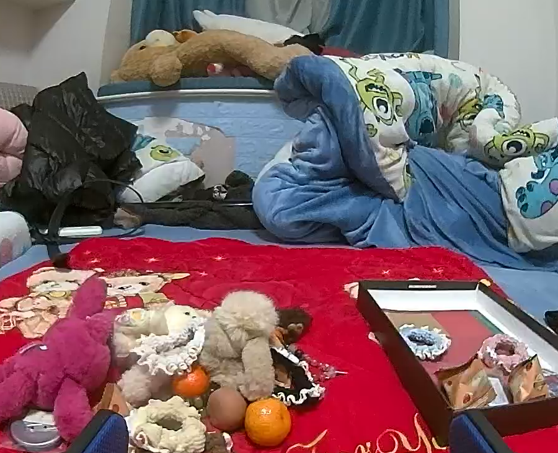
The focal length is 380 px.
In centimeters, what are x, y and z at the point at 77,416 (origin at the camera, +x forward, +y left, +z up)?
(23.6, 15.7, -13.7)

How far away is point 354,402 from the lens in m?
0.31

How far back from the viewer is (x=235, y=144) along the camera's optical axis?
146.1cm

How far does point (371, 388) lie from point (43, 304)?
1.515ft

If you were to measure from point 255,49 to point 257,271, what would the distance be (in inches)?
38.74

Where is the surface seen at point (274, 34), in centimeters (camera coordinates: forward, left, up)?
(156.6, 2.5, 87.4)

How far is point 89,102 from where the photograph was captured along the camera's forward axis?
50.15 inches

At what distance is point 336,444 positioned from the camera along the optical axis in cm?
25.4

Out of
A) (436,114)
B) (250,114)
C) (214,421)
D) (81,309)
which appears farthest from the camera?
(250,114)

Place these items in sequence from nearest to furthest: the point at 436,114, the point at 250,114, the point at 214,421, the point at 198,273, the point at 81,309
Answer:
the point at 214,421, the point at 81,309, the point at 198,273, the point at 436,114, the point at 250,114

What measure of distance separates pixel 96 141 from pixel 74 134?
10.4 centimetres

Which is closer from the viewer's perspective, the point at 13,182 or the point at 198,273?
the point at 198,273

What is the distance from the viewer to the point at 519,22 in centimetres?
122.0

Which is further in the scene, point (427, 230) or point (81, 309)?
point (427, 230)

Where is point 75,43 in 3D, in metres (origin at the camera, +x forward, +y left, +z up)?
(1.436, 0.918, 0.893)

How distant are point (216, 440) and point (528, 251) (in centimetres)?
96.1

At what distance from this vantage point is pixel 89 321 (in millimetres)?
305

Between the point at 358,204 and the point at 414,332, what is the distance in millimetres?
606

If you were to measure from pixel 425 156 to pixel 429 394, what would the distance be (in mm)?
891

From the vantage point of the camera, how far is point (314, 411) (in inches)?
11.69

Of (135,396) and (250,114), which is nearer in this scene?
(135,396)

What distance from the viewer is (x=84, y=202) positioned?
3.284 feet

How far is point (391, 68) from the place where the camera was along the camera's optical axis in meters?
1.04
